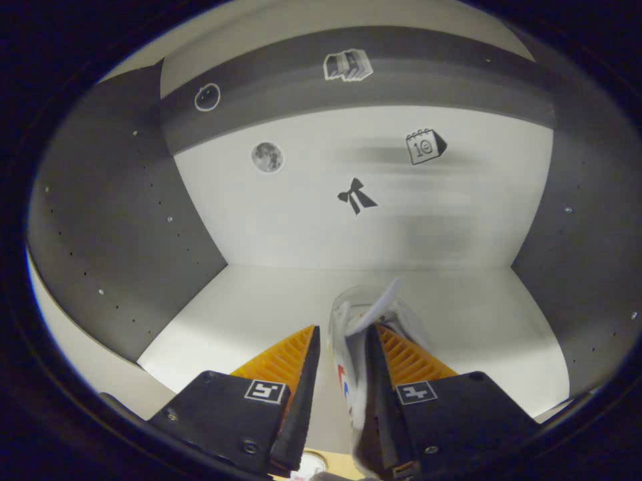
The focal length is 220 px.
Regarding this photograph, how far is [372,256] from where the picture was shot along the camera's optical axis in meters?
0.285

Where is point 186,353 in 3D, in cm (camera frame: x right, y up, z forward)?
(-17.5, -15.7, 19.1)

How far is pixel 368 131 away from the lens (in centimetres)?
17.6

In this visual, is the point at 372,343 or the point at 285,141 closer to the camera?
the point at 372,343

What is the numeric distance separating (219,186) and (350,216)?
180mm

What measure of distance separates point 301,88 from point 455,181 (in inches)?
7.57

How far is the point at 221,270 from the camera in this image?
360 millimetres

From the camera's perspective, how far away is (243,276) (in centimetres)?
34.1

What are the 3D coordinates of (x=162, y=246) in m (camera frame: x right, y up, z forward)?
(-0.222, -0.007, 0.237)

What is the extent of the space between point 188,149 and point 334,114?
19.8 centimetres

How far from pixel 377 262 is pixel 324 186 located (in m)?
0.142

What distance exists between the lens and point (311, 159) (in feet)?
0.692

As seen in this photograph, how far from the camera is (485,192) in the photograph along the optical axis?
0.592ft

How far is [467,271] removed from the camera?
260mm

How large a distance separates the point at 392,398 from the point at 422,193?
8.39 inches

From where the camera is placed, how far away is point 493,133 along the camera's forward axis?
0.133 metres

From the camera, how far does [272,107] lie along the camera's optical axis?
177 mm

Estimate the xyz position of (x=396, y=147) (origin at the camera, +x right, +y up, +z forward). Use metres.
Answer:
(0.071, 0.104, 0.180)

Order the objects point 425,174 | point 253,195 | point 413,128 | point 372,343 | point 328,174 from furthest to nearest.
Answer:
point 253,195 > point 328,174 > point 425,174 > point 413,128 > point 372,343

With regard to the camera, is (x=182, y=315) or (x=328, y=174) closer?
(x=328, y=174)

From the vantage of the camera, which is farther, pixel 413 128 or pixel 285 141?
pixel 285 141

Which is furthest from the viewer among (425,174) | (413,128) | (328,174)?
(328,174)

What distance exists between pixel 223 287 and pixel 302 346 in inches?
10.25
